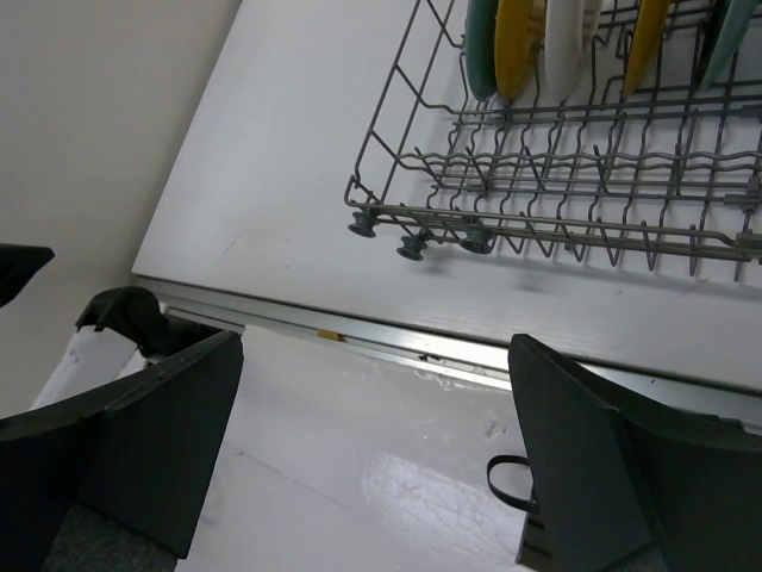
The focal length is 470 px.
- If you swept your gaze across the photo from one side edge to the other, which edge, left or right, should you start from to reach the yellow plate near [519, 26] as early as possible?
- Right
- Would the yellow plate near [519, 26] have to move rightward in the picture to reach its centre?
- No
